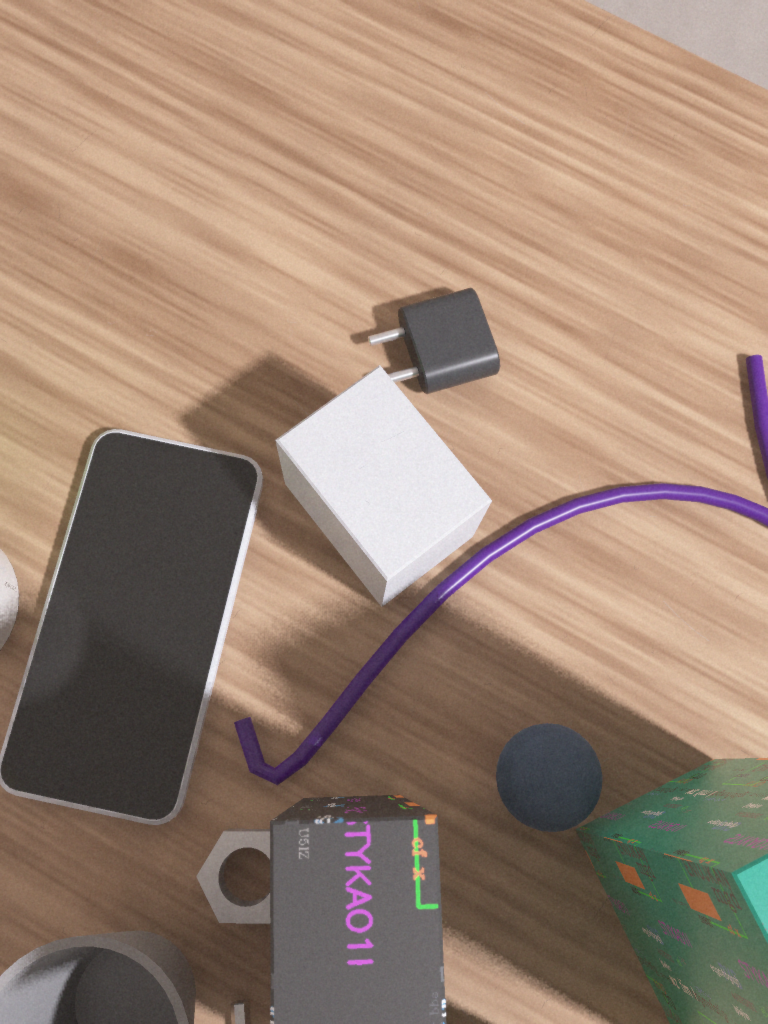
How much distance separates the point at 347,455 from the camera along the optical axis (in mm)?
368

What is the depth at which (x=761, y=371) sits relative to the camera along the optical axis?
1.445 ft

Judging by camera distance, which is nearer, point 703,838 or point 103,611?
point 703,838

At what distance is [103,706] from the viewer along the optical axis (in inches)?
15.54

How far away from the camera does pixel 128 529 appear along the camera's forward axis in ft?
1.352

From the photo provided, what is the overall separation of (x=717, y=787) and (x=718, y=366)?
0.193 m

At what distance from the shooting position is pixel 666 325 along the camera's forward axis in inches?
17.78

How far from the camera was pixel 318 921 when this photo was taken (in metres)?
0.220

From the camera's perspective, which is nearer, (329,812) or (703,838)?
(329,812)

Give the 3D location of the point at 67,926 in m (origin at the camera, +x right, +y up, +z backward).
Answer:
(-0.120, -0.157, -0.382)

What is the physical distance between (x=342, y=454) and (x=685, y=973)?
0.678ft

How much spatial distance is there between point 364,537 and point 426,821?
0.486 ft

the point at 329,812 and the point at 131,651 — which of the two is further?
the point at 131,651

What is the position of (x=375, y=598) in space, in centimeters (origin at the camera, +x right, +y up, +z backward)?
(-0.3, -3.6, -41.4)

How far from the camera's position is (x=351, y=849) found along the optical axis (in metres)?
0.224

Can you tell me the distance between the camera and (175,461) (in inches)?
16.53

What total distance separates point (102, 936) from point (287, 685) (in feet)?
0.402
